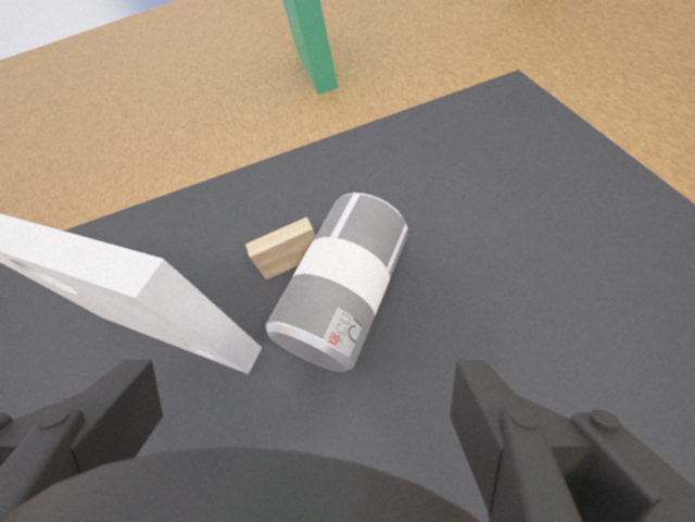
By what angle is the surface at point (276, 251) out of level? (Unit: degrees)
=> 89 deg
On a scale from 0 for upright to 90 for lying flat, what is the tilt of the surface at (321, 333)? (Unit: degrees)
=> 61 deg
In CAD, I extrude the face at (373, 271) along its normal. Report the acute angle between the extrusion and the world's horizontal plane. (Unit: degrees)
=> 36 deg
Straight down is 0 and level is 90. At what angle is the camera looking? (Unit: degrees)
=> 35 deg
